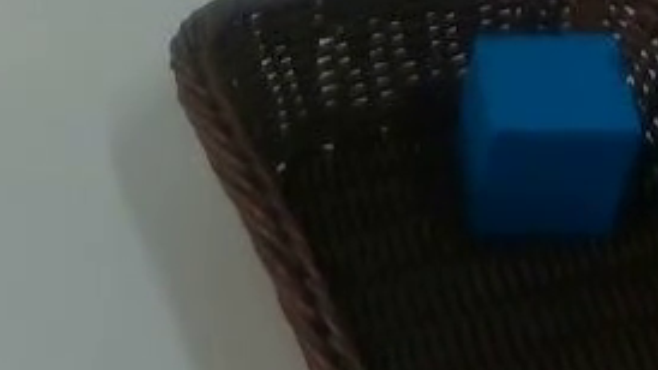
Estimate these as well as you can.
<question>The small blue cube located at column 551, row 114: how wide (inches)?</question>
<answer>2.4 inches</answer>
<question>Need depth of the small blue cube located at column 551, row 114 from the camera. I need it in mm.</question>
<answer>491 millimeters</answer>
